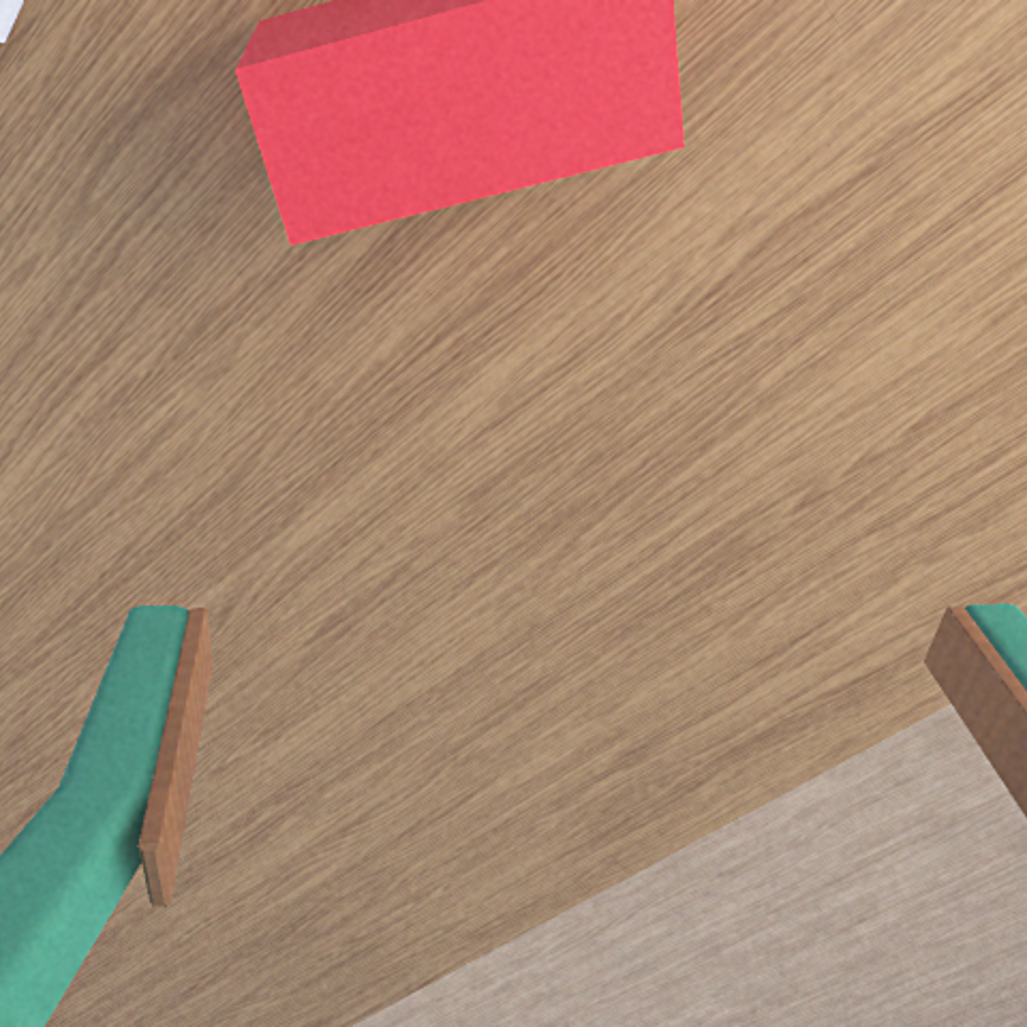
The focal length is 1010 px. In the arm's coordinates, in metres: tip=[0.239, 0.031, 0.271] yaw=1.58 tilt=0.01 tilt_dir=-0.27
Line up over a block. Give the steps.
Block: pixel (452, 101)
Going straight down, the gripper lands at: (448, 127)
Error right in the picture ≈ 0.000 m
Error up in the picture ≈ 0.007 m
Picture right, in the arm's axes = (cos(yaw), sin(yaw)) = (cos(1.58), sin(1.58)) = (-0.009, 1.000)
Picture up, in the arm's axes = (-sin(yaw), cos(yaw)) = (-1.000, -0.009)
Move = error right · picture right + error up · picture up = 0.000 · (-0.009, 1.000) + 0.007 · (-1.000, -0.009) = (-0.007, 0.000) m
New position = tip + move = (0.239, 0.031) + (-0.007, 0.000) = (0.232, 0.031) m
Length of the move = √((-0.007)² + 0.000²) = 0.007 m
Already lined up (within 0.02 m)? 0.007 < 0.02, so yes
